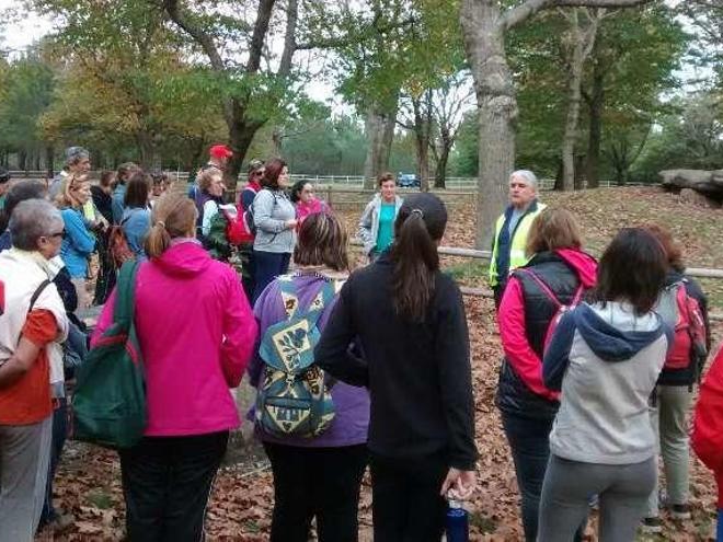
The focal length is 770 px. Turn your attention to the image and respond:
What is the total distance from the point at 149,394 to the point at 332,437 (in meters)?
0.81

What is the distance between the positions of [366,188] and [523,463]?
28304 millimetres

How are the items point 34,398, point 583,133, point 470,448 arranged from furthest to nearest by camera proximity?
point 583,133
point 34,398
point 470,448

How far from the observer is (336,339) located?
310 cm

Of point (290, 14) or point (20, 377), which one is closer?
point (20, 377)

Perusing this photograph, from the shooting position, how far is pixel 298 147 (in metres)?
71.4

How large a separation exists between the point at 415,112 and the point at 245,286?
28539 millimetres

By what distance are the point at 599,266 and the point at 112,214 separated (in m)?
6.60

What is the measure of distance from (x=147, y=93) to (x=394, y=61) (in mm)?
5974

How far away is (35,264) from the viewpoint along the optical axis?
11.8 ft

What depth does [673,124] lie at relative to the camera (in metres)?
43.2

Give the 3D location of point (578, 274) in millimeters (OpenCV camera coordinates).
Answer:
(1042, 16, 3661)

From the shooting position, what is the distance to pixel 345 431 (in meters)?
3.38

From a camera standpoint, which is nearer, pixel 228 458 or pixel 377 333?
pixel 377 333

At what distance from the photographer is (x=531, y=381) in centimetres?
362

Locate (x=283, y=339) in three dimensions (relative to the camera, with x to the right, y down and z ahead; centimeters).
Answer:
(-35, 31, 341)

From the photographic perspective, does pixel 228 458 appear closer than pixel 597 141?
Yes

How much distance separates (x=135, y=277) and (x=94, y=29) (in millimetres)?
14901

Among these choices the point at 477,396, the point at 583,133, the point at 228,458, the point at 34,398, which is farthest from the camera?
the point at 583,133

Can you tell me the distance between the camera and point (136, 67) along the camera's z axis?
20.8 metres

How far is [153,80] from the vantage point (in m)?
15.7

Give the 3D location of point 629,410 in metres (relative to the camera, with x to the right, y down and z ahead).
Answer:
(1.08, 0.56, 3.08)

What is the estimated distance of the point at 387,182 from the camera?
30.9 feet
